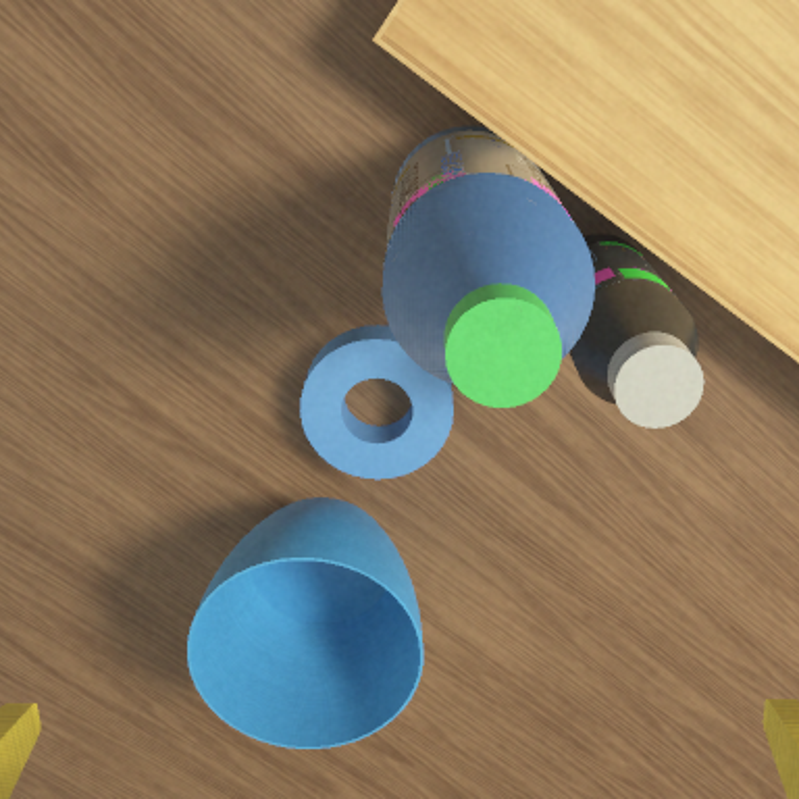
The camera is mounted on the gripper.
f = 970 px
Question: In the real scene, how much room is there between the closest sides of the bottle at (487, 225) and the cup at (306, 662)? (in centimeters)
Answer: 10.6 centimeters

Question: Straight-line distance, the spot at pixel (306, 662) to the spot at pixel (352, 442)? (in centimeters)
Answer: 11.6 centimeters

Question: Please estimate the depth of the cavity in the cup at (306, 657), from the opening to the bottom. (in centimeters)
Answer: 7.2 centimeters

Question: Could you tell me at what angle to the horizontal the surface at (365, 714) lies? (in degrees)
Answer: 87°

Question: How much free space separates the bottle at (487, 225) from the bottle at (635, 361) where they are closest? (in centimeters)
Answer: 1.2 centimeters

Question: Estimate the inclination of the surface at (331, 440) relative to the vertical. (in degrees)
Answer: 90°

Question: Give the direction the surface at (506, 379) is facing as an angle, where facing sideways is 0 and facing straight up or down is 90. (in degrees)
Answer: 90°

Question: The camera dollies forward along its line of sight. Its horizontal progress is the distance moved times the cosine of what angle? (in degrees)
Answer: 67°

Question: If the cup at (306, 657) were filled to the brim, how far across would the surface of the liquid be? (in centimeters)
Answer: 9.6 centimeters

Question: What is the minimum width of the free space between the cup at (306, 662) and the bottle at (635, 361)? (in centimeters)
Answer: 11.7 centimeters

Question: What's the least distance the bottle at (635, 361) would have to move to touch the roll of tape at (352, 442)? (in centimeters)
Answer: 5.5 centimeters

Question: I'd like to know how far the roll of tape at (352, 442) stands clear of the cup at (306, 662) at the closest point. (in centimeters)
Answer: 1.7 centimeters

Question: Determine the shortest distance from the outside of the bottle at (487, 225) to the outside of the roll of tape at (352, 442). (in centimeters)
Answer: 3.0 centimeters

